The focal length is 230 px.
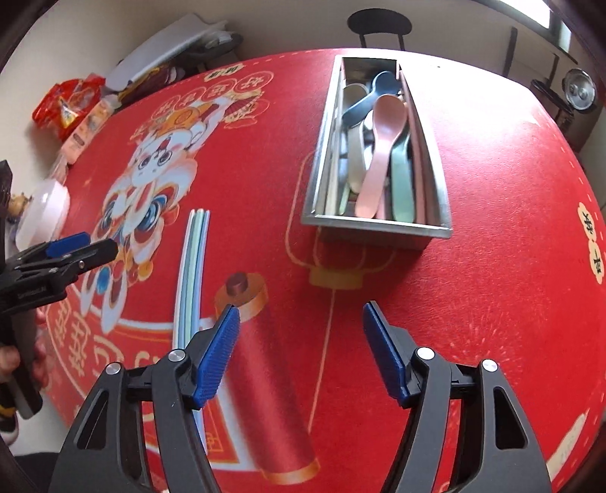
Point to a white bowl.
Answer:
(46, 212)

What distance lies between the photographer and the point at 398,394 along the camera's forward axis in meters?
0.063

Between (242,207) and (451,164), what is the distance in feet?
0.691

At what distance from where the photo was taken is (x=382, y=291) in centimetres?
15.6

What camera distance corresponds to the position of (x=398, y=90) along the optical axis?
0.759 feet

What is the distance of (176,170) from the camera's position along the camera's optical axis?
26.0 centimetres

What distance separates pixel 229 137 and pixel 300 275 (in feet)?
0.667

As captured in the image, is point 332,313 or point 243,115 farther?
point 243,115

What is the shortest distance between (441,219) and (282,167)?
154mm

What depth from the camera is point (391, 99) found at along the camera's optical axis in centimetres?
19.1

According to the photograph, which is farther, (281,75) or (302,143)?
(281,75)

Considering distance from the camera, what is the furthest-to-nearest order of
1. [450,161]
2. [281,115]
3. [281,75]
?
1. [281,75]
2. [281,115]
3. [450,161]

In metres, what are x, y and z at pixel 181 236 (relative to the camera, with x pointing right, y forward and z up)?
(-0.117, 0.214, 0.016)

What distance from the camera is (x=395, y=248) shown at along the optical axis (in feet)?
0.543

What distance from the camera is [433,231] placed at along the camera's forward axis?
0.123 m

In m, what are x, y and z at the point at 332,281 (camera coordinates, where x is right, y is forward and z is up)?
(0.024, 0.167, -0.021)

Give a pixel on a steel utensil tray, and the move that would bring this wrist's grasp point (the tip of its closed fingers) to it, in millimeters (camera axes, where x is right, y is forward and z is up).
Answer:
(439, 178), offset (97, 7, 88)

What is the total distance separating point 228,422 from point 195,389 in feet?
0.377

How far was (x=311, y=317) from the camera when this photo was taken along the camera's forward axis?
0.160 meters
